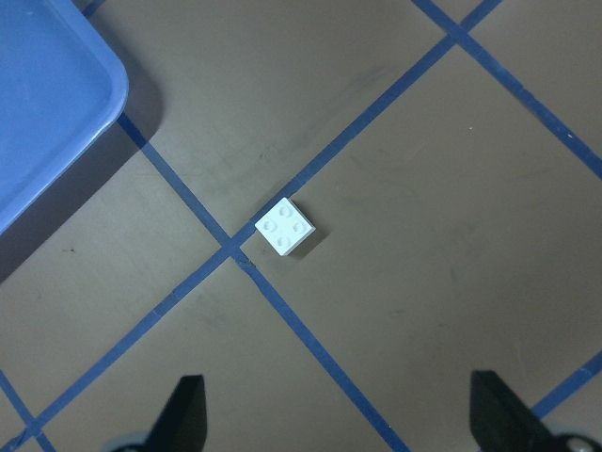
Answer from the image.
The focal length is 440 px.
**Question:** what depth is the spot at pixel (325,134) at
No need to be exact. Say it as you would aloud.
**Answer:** thirty-four centimetres

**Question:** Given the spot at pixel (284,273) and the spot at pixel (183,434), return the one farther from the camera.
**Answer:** the spot at pixel (284,273)

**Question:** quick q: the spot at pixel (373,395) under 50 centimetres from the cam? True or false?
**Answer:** true

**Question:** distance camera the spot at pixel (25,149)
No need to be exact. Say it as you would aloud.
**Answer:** thirty-nine centimetres

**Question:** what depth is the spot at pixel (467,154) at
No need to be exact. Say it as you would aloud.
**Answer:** thirty-two centimetres

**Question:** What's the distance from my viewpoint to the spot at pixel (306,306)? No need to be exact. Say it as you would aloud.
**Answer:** thirty-four centimetres

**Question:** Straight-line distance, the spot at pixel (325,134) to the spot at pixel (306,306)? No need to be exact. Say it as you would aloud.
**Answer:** thirteen centimetres

